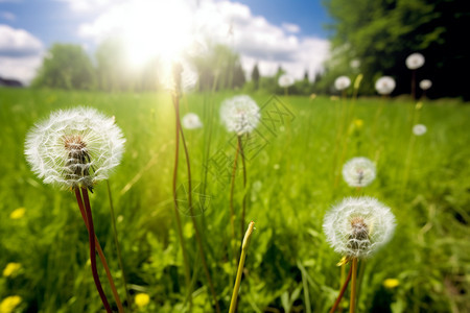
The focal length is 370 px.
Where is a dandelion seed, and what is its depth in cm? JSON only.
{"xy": [74, 147], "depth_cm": 16.8}
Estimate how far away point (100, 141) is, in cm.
18.0
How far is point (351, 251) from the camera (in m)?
0.183
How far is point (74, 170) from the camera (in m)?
0.165
